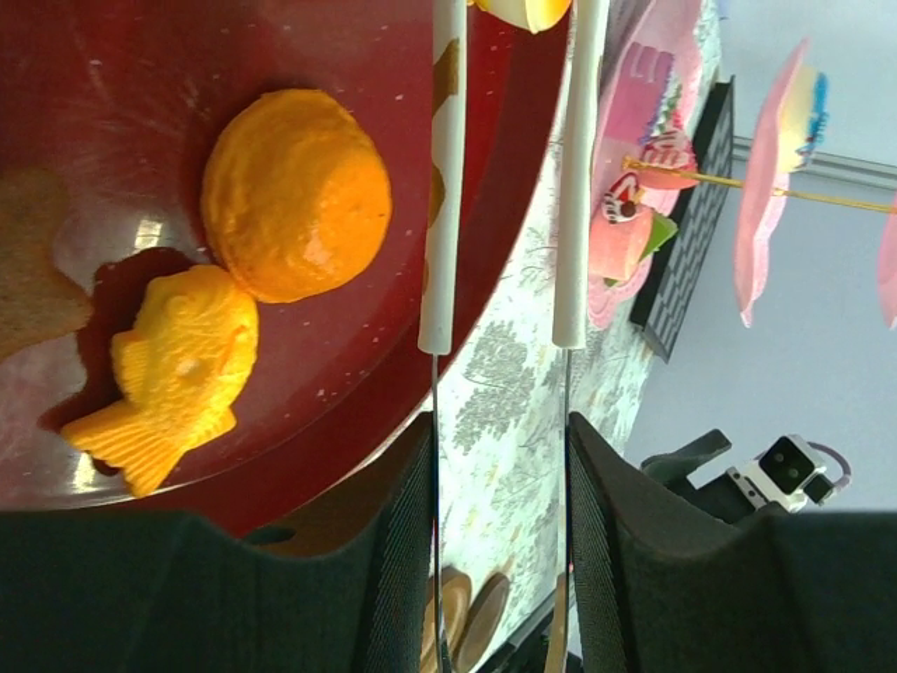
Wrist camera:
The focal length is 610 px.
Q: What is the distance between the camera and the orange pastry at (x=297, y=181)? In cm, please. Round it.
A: The distance between the lens and the orange pastry at (x=297, y=181) is 16 cm.
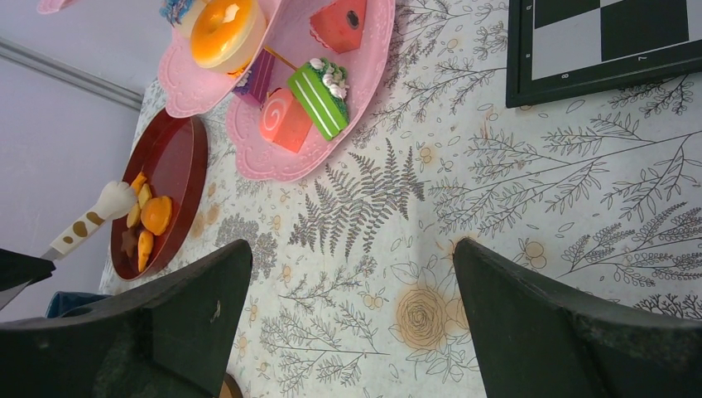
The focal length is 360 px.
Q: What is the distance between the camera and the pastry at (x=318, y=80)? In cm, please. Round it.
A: The distance between the lens and the pastry at (x=318, y=80) is 33 cm.
